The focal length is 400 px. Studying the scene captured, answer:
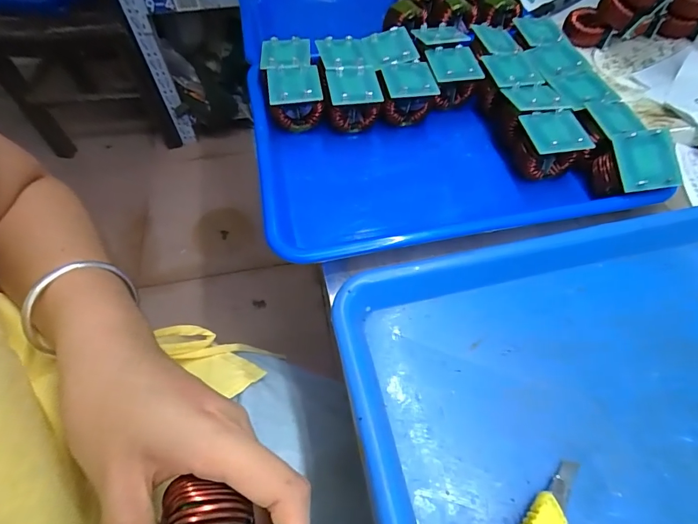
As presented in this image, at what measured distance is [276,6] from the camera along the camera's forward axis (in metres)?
0.593

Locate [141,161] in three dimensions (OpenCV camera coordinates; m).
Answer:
(-0.811, -0.392, 1.580)

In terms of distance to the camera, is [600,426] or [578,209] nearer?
[600,426]

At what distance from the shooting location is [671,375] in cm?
25.7

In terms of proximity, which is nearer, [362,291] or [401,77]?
[362,291]

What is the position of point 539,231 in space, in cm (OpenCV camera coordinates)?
(13.8, -2.2, 28.5)

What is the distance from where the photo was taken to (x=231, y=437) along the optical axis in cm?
15.7

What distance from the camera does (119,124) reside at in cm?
152.4

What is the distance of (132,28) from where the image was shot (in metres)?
1.152

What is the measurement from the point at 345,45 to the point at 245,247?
0.920 meters

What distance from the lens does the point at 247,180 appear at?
159.5cm

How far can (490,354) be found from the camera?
26.2cm

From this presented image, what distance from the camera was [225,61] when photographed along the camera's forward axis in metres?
1.467

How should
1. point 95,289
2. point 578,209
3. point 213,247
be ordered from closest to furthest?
1. point 95,289
2. point 578,209
3. point 213,247

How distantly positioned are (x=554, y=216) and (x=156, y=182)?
1637mm

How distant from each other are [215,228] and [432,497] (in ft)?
3.867

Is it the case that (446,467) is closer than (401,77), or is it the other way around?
(446,467)

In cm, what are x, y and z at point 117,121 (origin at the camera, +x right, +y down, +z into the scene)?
(-87.2, -53.1, 152.4)

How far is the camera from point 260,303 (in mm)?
1136

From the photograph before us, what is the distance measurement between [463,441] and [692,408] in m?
0.149

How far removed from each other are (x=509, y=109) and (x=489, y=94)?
38 mm

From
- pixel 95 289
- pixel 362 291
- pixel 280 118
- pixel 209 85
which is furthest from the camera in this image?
pixel 209 85

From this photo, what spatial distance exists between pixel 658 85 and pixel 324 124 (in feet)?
1.102
